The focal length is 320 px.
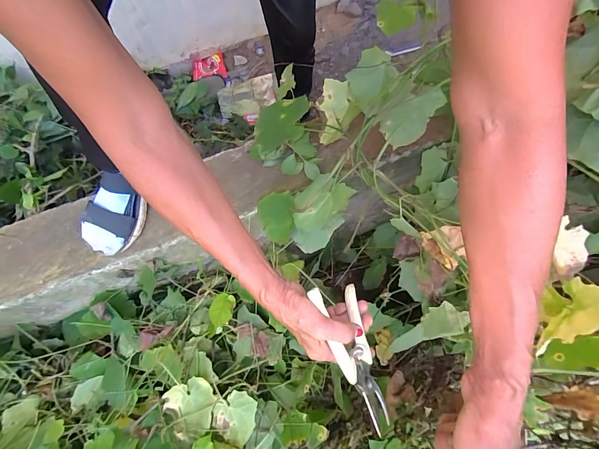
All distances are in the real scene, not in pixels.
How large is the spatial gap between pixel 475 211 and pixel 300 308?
0.601ft

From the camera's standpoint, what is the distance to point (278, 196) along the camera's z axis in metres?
0.597

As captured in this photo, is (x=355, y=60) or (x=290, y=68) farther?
(x=355, y=60)

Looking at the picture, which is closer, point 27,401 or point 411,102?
point 411,102

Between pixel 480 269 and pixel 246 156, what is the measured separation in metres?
0.530

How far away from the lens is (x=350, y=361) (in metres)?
0.336

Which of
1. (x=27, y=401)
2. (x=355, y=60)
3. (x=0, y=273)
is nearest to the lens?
(x=0, y=273)

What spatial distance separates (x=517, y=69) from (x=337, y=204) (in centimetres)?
37.9

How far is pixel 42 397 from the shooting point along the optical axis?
0.652m

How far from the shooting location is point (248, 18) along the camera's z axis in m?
1.068

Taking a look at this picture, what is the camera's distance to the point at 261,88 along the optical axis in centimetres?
107.2

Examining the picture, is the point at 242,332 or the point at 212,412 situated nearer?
the point at 212,412

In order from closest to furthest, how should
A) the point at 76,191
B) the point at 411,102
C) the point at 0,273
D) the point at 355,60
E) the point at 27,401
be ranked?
the point at 411,102 < the point at 0,273 < the point at 27,401 < the point at 76,191 < the point at 355,60

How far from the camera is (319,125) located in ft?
2.205

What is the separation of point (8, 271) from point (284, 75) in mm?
611

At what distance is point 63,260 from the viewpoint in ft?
1.944

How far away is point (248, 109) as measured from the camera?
1.048 meters

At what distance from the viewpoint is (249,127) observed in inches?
40.52

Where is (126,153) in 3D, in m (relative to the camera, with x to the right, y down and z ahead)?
(-0.146, -0.060, 0.273)

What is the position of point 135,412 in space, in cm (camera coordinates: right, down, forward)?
(-32.3, 37.1, 64.1)

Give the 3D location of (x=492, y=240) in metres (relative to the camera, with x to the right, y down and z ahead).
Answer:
(0.137, 0.011, 0.231)

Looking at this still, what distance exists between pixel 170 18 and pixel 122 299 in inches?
33.56

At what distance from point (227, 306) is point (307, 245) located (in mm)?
208
